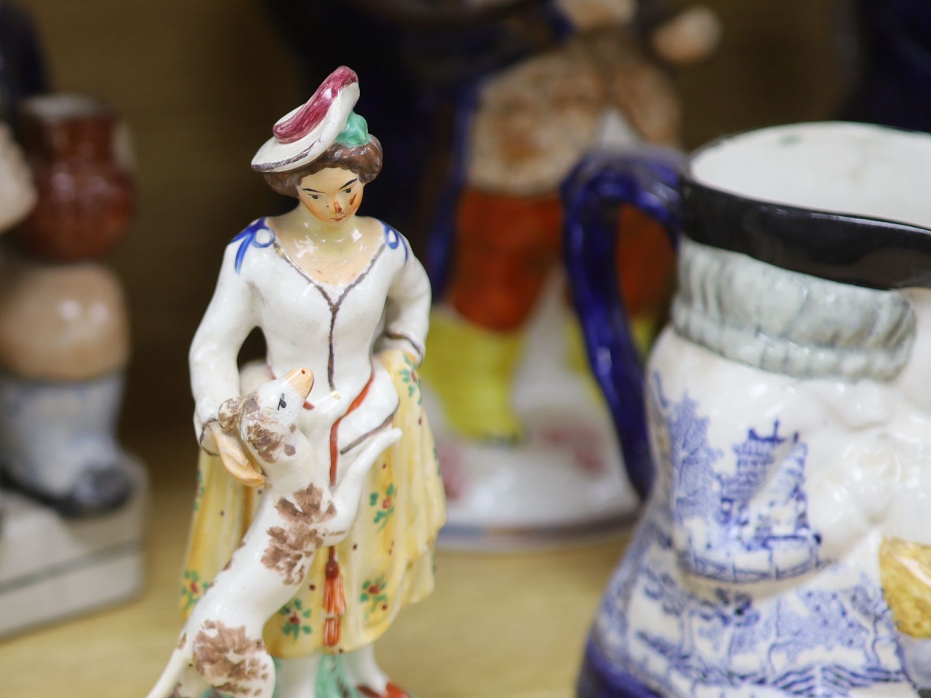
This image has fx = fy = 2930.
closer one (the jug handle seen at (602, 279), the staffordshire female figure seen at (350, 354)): the staffordshire female figure
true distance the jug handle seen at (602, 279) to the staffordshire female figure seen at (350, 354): 4.6 inches
